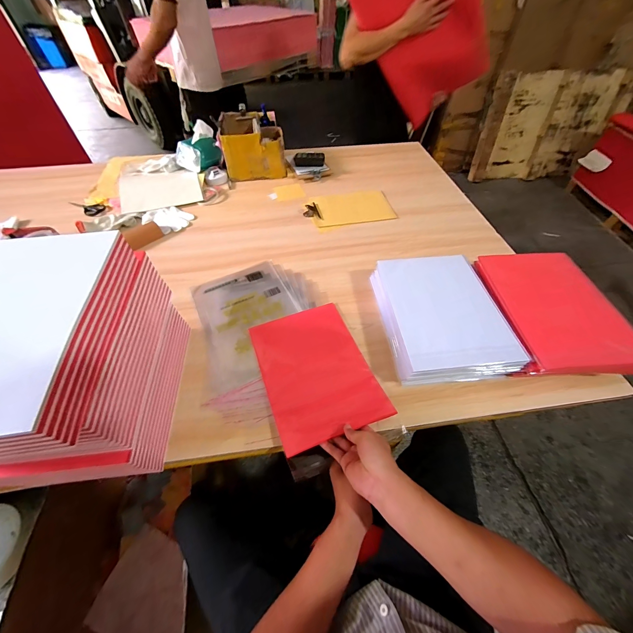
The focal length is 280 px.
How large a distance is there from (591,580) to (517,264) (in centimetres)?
118.2

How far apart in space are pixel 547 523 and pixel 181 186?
1.81 metres

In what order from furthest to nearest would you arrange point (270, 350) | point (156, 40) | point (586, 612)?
1. point (156, 40)
2. point (270, 350)
3. point (586, 612)

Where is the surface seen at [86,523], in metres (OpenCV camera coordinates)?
(-0.646, 0.583, 0.791)

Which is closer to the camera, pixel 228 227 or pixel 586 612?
pixel 586 612

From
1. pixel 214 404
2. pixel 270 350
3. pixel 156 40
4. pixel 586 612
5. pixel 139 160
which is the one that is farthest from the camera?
pixel 156 40

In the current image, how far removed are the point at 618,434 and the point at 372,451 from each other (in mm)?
1516

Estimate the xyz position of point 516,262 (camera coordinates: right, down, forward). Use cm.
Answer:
(45.6, -12.4, 64.2)

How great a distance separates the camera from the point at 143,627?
82.9 centimetres

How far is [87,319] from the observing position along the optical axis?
1.114 ft

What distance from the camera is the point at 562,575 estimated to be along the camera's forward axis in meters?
0.97

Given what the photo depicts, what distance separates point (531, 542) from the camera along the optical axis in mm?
1014

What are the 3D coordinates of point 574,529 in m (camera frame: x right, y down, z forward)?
(0.959, 0.792, 1.045)

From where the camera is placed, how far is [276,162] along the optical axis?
1.01 m

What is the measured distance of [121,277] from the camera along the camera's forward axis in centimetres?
41.6

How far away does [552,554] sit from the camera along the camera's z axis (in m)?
1.00

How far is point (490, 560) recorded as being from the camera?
1.058 feet

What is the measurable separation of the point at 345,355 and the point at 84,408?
17.09 inches

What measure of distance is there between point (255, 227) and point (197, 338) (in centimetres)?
41.6

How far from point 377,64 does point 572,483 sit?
1.99 meters

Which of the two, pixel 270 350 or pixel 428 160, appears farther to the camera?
pixel 428 160

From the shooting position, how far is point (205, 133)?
1003mm

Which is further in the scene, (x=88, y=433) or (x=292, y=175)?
(x=292, y=175)
